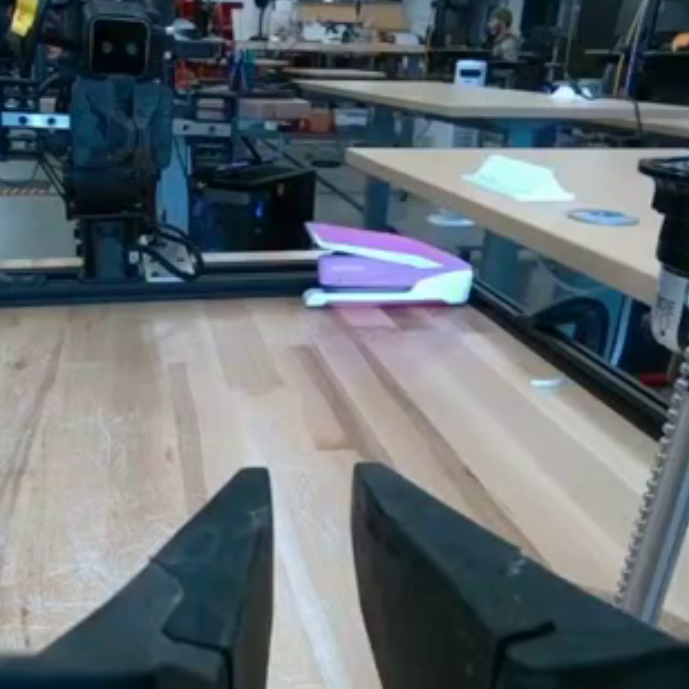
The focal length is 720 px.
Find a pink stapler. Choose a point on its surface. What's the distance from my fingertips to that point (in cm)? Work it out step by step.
Where the fingertips would meet: pixel (311, 511), depth ≈ 10.9 cm
Pink stapler: pixel (383, 269), depth ≈ 74.6 cm
Forward = object depth − fingertip depth = 74.6 − 10.9 = 63.7 cm
Right of the fingertips ≈ 13.7 cm
Down from the fingertips ≈ -14.3 cm
Total distance = √(forward² + right² + down²) = √(63.7² + 13.7² + (-14.3)²) = 66.7 cm
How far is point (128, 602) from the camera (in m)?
0.066
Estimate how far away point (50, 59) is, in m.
0.556
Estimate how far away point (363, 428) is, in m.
0.501
